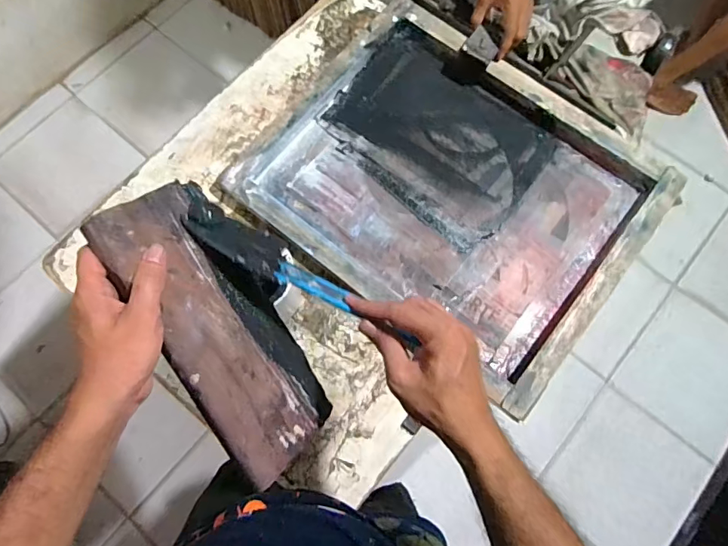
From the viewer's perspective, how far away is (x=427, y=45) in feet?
2.763

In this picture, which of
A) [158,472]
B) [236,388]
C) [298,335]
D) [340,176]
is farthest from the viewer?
[158,472]

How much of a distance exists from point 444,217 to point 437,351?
0.427 meters

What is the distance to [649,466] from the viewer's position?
1.395 metres

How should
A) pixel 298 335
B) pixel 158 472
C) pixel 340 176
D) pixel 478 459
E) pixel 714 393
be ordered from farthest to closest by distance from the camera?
pixel 714 393
pixel 158 472
pixel 340 176
pixel 298 335
pixel 478 459

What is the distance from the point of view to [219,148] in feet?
2.535

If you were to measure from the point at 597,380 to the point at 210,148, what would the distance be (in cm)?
126.5

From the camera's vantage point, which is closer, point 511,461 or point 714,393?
point 511,461

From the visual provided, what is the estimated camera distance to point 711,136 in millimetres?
1713

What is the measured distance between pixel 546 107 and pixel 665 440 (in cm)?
116.3

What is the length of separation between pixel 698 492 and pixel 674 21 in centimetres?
182.2

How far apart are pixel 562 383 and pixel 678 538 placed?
0.480 m

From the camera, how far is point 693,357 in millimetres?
1485

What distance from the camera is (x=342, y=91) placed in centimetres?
80.8

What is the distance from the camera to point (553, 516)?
351 millimetres

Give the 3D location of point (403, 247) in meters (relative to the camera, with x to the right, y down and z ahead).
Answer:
(0.061, -0.039, 0.739)

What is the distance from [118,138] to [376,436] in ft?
5.193

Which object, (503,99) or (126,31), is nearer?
(503,99)

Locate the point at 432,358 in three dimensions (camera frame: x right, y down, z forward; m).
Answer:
(0.052, 0.066, 0.362)

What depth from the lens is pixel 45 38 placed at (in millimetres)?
1538

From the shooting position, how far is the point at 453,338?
1.200 feet

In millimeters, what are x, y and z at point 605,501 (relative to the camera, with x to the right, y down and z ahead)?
(667, 637, 1331)
